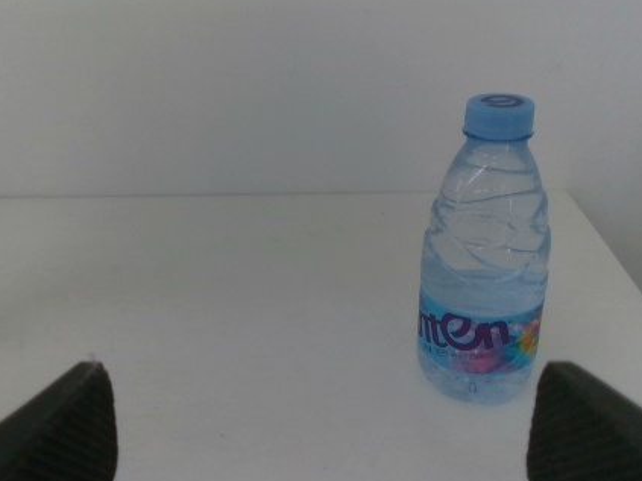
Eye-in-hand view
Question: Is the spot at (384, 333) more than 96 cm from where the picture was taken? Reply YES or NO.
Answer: NO.

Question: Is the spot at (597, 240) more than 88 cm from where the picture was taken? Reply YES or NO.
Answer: NO.

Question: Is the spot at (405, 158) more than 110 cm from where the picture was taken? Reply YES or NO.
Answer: NO.

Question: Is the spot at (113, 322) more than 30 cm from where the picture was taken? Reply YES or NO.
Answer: YES.

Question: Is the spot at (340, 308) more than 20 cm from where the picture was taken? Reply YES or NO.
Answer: YES.

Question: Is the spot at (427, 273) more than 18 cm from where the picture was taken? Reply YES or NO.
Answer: YES.

